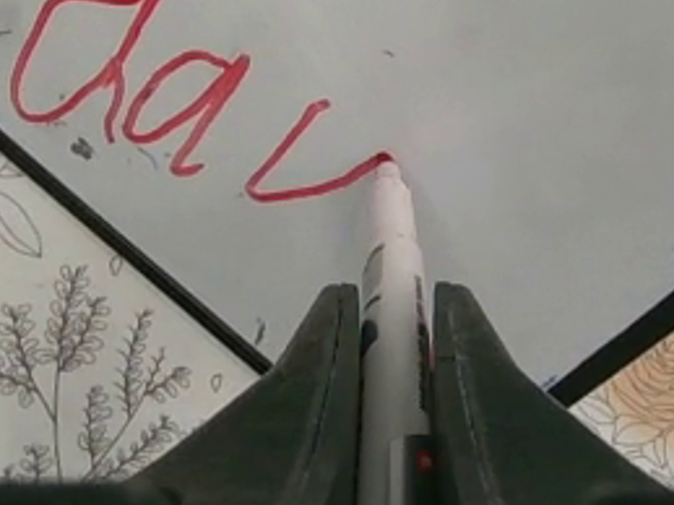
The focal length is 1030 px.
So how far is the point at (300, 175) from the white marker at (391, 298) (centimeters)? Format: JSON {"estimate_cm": 6}
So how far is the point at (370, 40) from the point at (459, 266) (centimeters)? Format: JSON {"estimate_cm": 5}
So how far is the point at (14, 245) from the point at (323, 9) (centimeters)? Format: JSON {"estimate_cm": 11}
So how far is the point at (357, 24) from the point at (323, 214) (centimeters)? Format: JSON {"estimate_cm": 5}
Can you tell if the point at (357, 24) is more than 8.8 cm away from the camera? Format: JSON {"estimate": true}
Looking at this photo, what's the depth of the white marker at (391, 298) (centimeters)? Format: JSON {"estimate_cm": 15}
